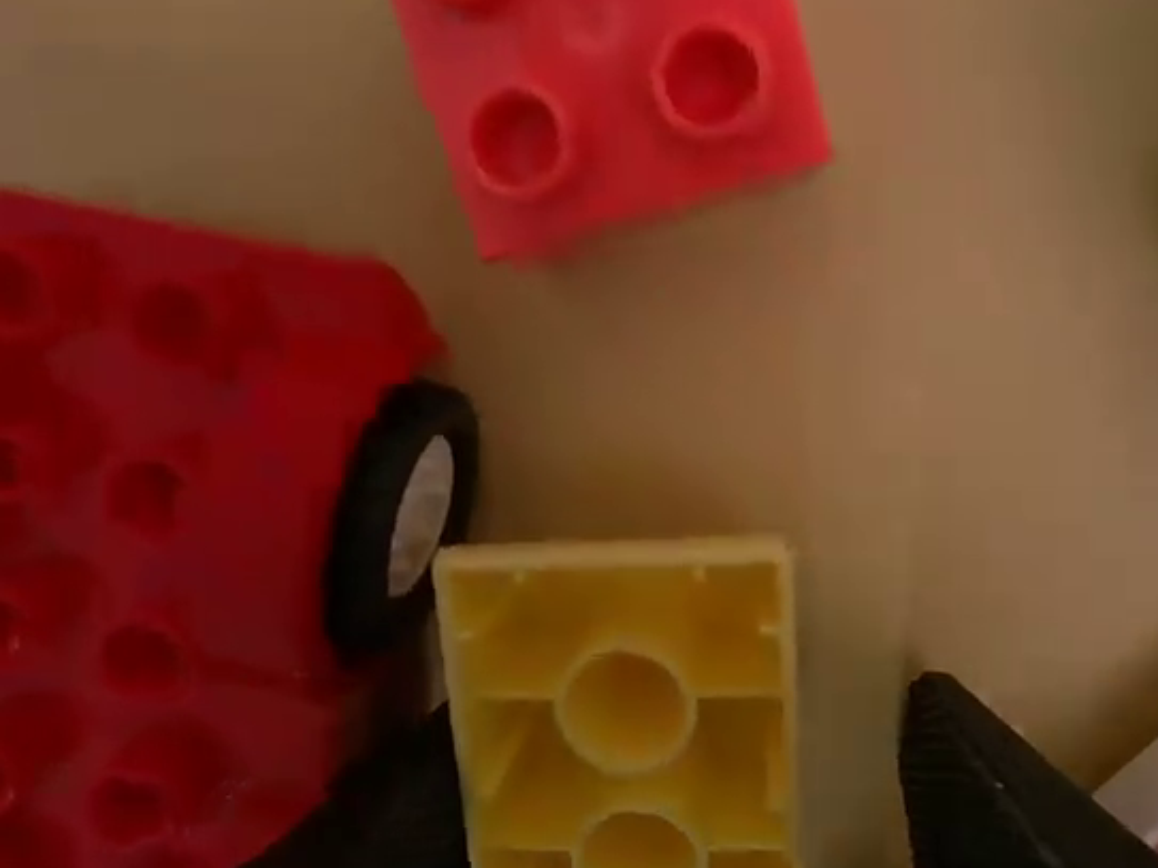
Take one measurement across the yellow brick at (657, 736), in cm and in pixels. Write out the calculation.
Real span ≈ 2.9 cm
Edges: (457, 742), (794, 733)
Apparent span = sqrt((794 - 457)^2 + (742 - 733)^2) = 337 px
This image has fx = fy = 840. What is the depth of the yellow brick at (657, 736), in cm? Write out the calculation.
Depth = focal length * real span / apparent span = 840 * 2.9 / 337 = 7.2 cm
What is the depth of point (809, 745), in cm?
10.3
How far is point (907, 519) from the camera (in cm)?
9.6
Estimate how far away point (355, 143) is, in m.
0.09
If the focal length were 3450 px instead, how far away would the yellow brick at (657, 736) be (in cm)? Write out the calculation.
Depth = focal length * real span / apparent span = 3450 * 2.9 / 337 = 29.7 cm
